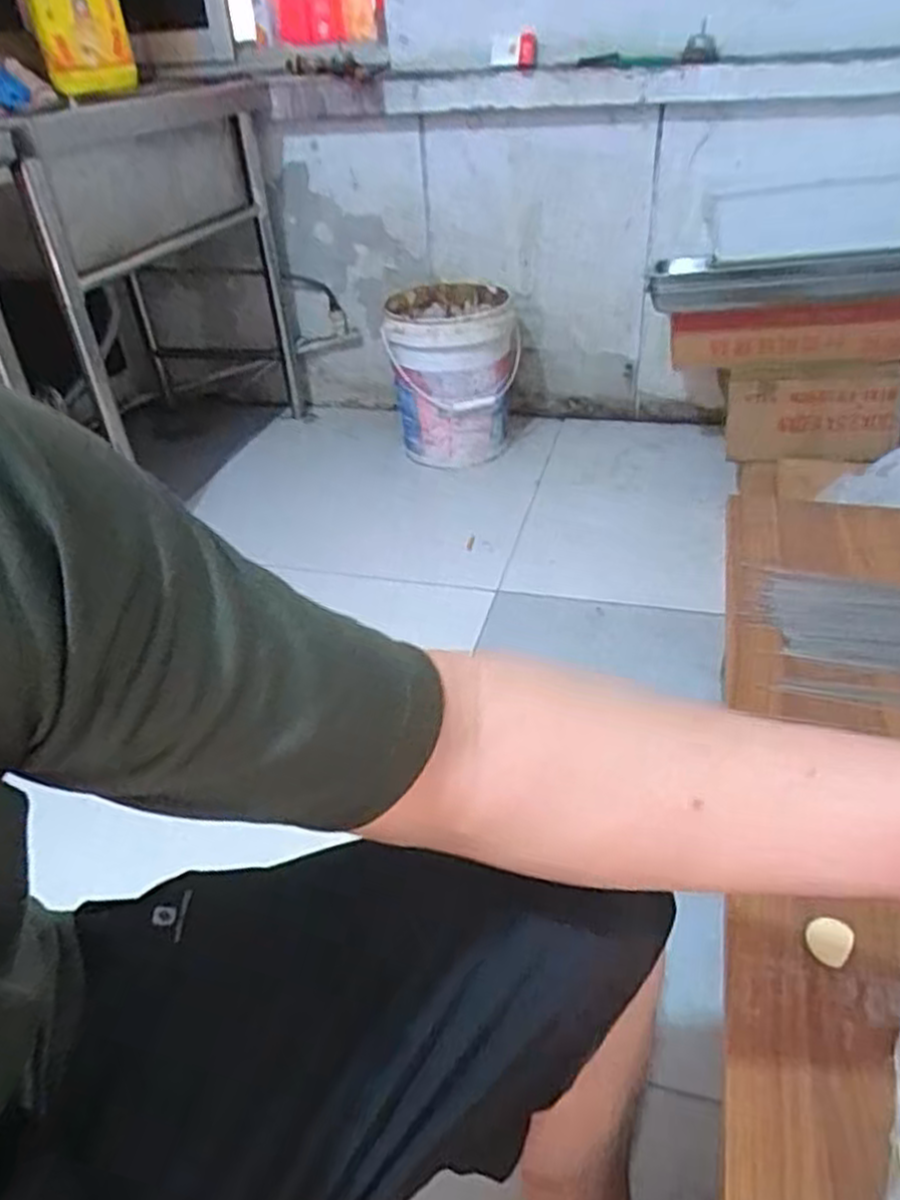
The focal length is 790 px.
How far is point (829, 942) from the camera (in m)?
0.579
